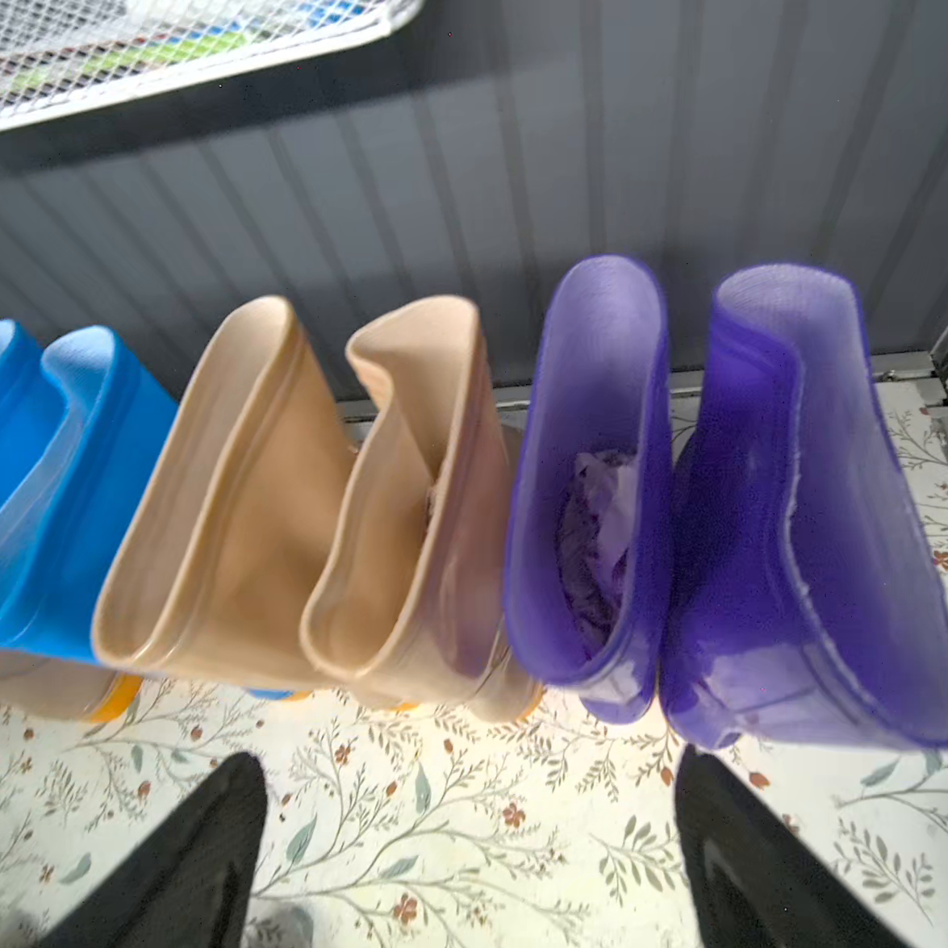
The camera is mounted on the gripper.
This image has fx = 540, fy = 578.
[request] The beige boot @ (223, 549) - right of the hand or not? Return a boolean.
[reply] false
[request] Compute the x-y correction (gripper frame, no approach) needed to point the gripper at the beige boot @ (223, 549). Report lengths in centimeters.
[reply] 10.6 cm to the left, then 3.8 cm down
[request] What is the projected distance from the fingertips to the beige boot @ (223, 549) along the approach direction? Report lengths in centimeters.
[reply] 12.4 cm
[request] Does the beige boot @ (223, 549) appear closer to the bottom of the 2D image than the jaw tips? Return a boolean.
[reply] false
